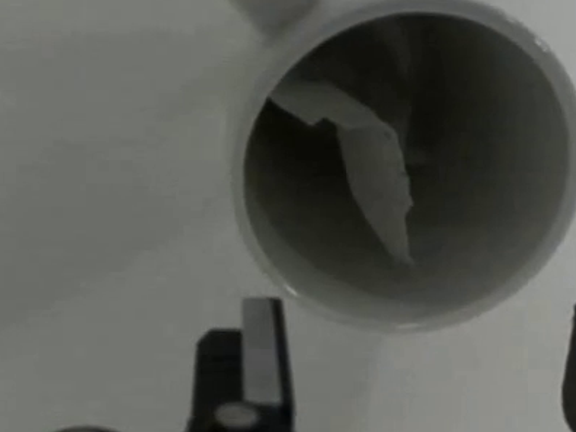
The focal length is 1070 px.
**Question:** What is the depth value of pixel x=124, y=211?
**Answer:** 315 mm

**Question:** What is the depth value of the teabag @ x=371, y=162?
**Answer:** 227 mm

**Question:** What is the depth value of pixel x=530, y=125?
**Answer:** 222 mm

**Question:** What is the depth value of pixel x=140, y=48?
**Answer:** 297 mm

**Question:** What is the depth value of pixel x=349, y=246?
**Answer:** 236 mm

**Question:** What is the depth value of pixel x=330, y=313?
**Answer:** 209 mm

